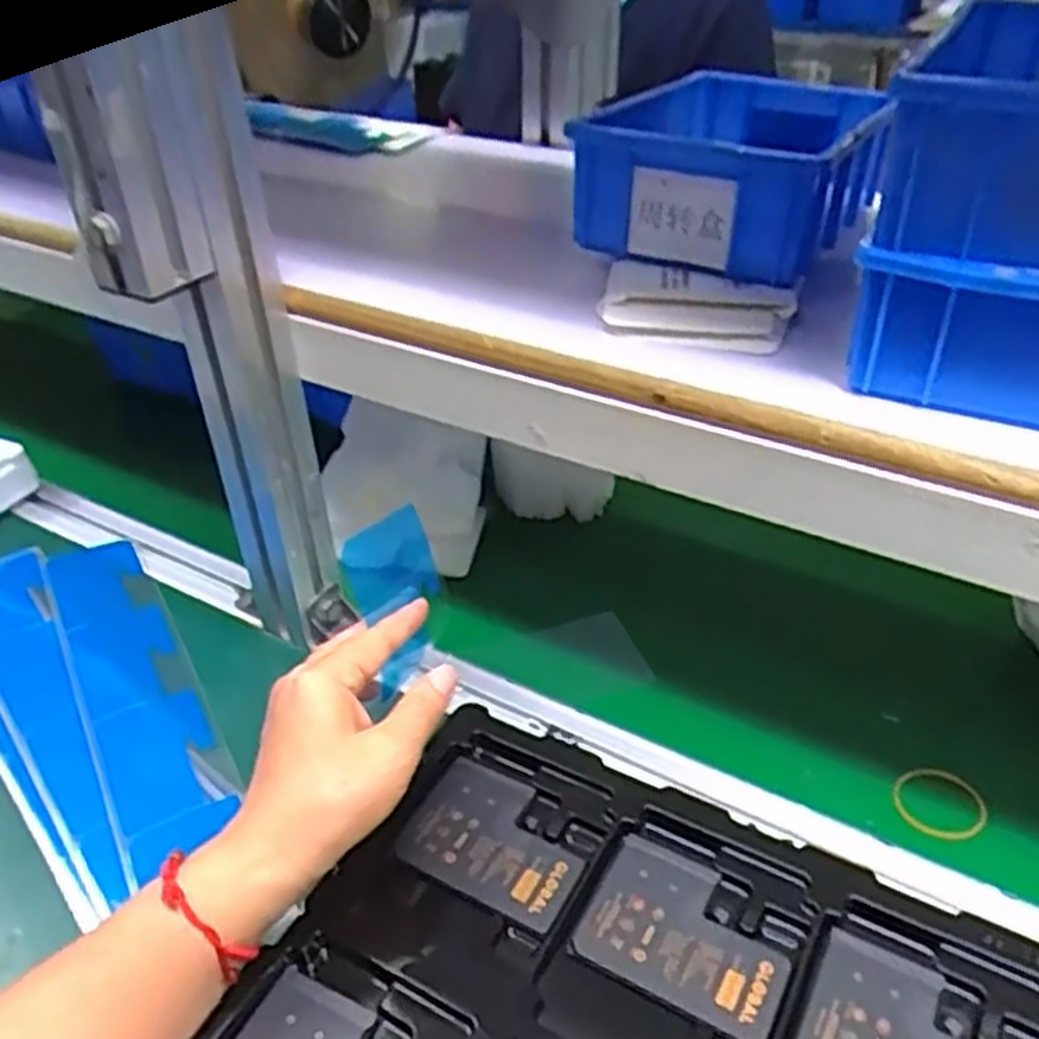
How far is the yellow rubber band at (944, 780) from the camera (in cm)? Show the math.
Edge pixels: (893, 805), (986, 805)
True span ≈ 5.0 cm
Apparent span = 986 - 893 = 93 px
Focal length ≈ 930 px
Depth = focal length * true span / apparent span = 930 * 5.0 / 93 = 50.0 cm
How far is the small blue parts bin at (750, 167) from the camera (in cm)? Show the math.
Edge pixels: (568, 136), (880, 171)
True span ≈ 17.0 cm
Apparent span = sqrt((880 - 568)^2 + (171 - 136)^2) = 314 px
Depth = focal length * true span / apparent span = 930 * 17.0 / 314 = 50.4 cm
